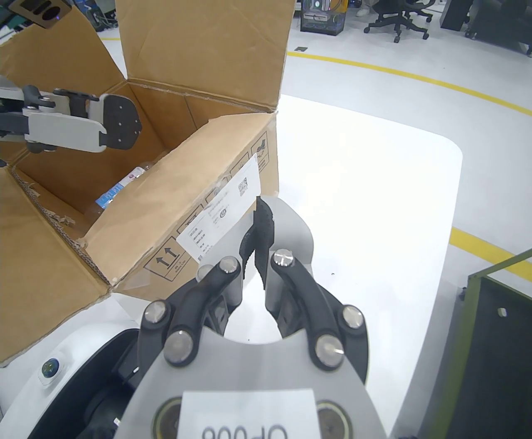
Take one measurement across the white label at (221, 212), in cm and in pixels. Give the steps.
True span ≈ 12.3 cm
Edges: (186, 251), (258, 173)
Span in pixels = sqrt((258 - 186)^2 + (251 - 173)^2) = 106 px
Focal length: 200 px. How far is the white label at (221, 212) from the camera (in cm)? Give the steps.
Distance from the camera = focal length * true span / span in pixels = 200 * 12.3 / 106 = 23.2 cm
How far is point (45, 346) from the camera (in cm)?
67.5
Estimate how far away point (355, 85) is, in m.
1.53
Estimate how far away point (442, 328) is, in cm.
70.3
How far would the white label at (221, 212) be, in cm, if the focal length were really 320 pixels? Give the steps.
Distance from the camera = focal length * true span / span in pixels = 320 * 12.3 / 106 = 37.1 cm
